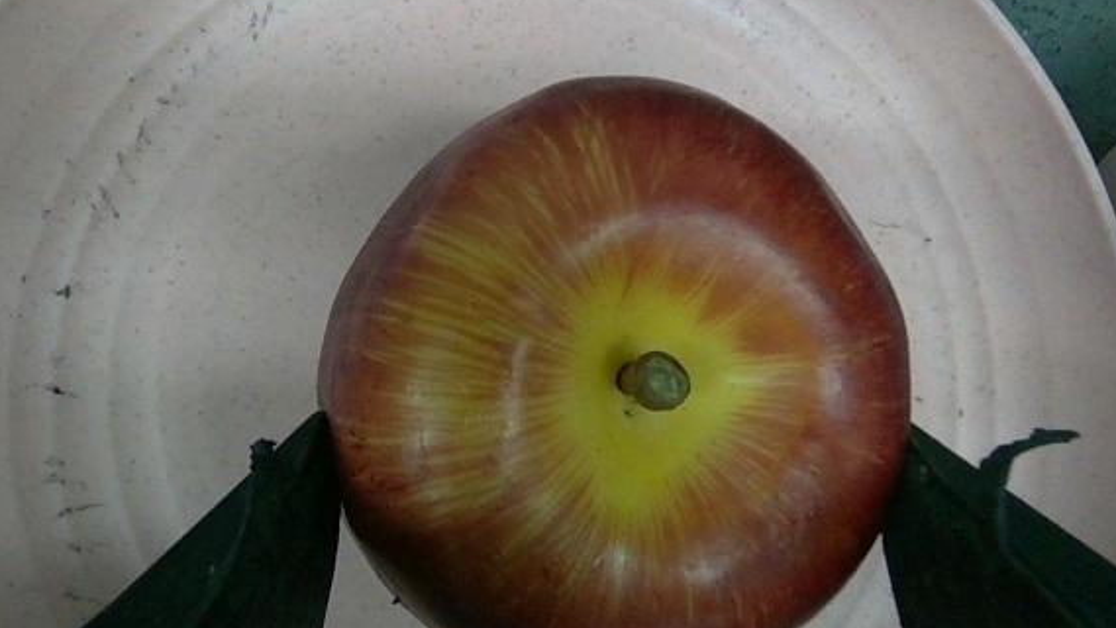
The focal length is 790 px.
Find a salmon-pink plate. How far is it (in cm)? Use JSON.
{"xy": [163, 136], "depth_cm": 14.6}
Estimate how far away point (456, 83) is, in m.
0.16
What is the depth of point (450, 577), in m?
0.09
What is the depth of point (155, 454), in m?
0.14
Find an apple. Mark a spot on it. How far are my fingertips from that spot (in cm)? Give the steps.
Where the fingertips would meet: at (605, 442), depth: about 10.2 cm
Apple: at (616, 375), depth: about 8.5 cm
Forward = object depth - fingertip depth = 8.5 - 10.2 = -1.7 cm
Right of the fingertips: about 0.0 cm
Down from the fingertips: about -1.0 cm
Distance = sqrt(forward^2 + right^2 + down^2) = sqrt((-1.7)^2 + 0.0^2 + (-1.0)^2) = 2.0 cm
